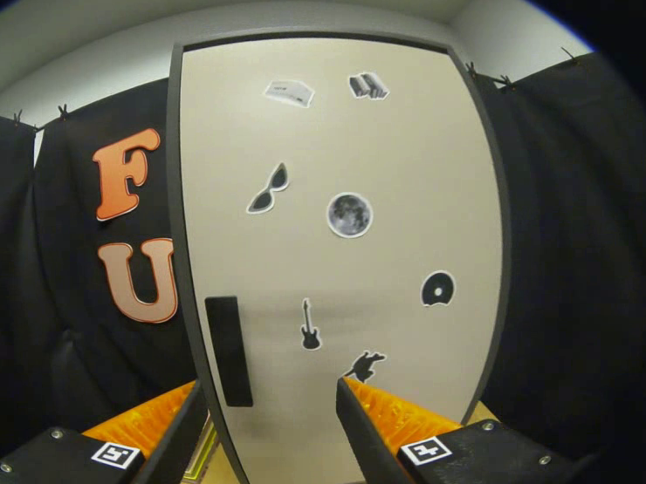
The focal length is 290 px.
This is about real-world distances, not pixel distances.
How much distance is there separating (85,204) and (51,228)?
0.726 feet

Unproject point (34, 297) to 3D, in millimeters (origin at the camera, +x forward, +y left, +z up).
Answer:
(668, 1118, -224)

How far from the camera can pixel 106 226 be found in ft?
2.89

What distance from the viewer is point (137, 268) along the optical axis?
90.3 centimetres

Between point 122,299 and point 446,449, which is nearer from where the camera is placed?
point 446,449

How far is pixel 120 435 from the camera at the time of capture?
64mm

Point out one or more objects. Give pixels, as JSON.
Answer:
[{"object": "shoe cabinet", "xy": [352, 168]}, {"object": "black vertical handle", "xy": [228, 350]}]

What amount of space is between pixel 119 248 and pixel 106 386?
72.2cm

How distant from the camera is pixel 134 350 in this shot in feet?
3.06

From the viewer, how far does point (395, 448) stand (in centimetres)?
7.6

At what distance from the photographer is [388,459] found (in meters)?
0.07

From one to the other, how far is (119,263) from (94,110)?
2.773 ft

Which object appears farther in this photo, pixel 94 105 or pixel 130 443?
pixel 94 105

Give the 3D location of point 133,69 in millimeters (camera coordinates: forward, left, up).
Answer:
(954, 888, 1067)

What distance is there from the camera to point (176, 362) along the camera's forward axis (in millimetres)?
958

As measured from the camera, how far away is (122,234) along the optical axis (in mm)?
889

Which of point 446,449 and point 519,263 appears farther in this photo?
point 519,263

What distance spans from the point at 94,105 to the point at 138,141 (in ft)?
1.39
